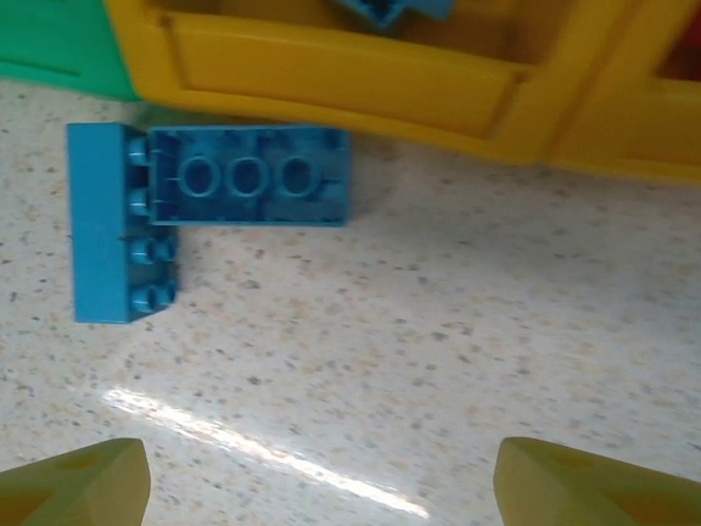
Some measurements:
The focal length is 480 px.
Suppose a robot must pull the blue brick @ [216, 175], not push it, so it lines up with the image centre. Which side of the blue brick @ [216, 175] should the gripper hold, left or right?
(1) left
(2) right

2

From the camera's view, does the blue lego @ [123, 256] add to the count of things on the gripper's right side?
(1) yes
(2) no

2

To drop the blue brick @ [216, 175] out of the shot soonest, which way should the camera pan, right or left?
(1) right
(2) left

1

